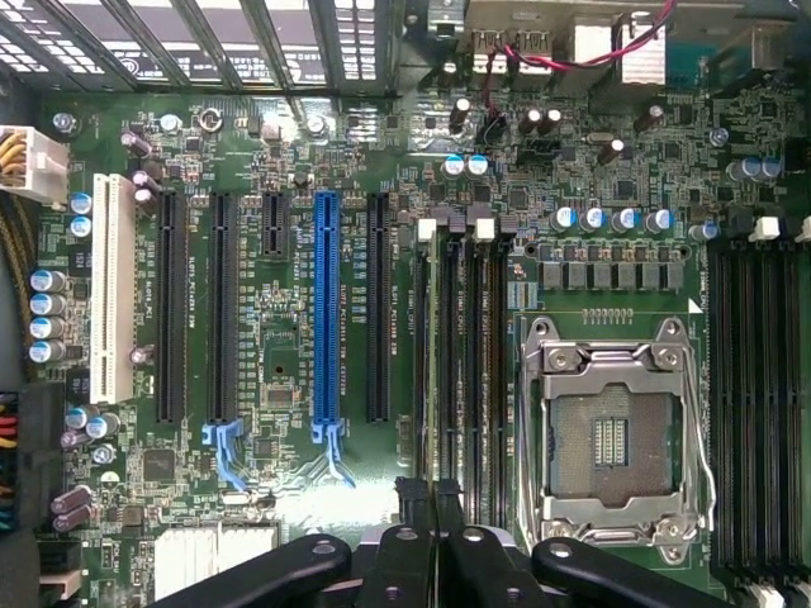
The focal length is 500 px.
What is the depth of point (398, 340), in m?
0.203
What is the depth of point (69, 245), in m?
0.196
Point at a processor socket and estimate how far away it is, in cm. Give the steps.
Location: (615, 474)
Edges: (615, 544), (617, 340)
Size in the image = √((617 − 615)² + (544 − 340)²) = 204 px
True size ≈ 8.3 cm
Depth = focal length × true size ÷ size in the image = 500 × 8.3 ÷ 204 = 20.3 cm
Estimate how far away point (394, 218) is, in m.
0.204
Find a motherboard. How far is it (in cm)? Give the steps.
Location: (308, 303)
Edges: (32, 351), (721, 340)
Size in the image = √((721 − 32)² + (351 − 340)²) = 689 px
True size ≈ 27.6 cm
Depth = focal length × true size ÷ size in the image = 500 × 27.6 ÷ 689 = 20.0 cm
